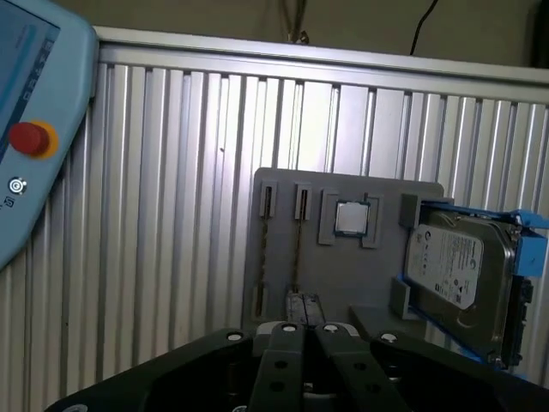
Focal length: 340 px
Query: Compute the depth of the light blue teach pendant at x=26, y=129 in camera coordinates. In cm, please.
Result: approx. 30.6 cm
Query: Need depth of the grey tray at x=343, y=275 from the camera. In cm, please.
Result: approx. 37.1 cm
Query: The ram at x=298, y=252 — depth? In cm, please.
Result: approx. 36.3 cm
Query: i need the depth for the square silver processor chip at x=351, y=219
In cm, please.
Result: approx. 35.5 cm
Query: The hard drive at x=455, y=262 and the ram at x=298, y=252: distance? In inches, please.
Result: approx. 5.9 in
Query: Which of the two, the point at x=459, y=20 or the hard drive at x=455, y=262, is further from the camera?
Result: the point at x=459, y=20
